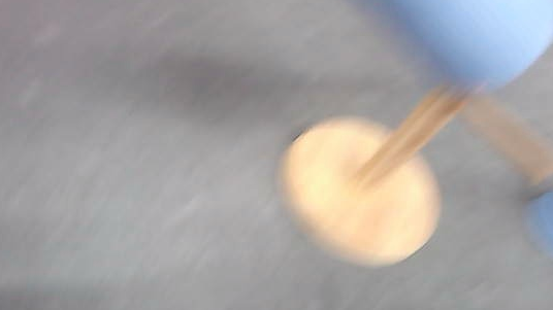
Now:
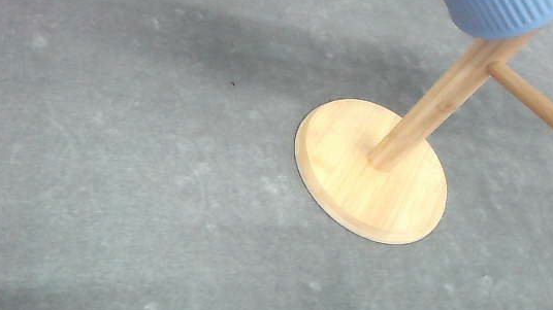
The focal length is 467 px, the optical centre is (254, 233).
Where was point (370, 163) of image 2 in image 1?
[358, 184]
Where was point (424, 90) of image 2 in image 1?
[407, 113]
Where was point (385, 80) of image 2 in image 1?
[369, 102]
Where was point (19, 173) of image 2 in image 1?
[21, 214]
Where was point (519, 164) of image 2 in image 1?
[506, 174]
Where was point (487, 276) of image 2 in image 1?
[480, 286]
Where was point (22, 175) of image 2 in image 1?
[24, 216]
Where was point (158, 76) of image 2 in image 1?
[150, 114]
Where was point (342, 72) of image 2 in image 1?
[326, 97]
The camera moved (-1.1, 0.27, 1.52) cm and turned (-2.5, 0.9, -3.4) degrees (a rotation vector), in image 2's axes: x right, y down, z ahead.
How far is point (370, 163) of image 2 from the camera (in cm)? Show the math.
Match in image 1: (358, 184)
Lens distortion: small
With the camera's turn undone = (358, 184) rotated by (2.5, -0.9, 3.4) degrees = (354, 170)
Shift in x = 354 − 370 = -16 px
Pixels from centre = 354 − 254 = 100 px
Depth = (focal length × move right − pixels from centre × move ahead) / shift = (467 × (-1.1) − 100 × 1.52) / (-16) = (-513.7 − 152) / (-16) = -665.7 / (-16) = 41.6 cm
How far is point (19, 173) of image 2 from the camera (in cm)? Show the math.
Match in image 1: (21, 214)
Lens distortion: small
With the camera's turn undone = (21, 214) rotated by (2.5, -0.9, 3.4) degrees = (13, 179)
Shift in x = 13 − 19 = -6 px, too small to triangulate
Depth ≈ 31.7 cm
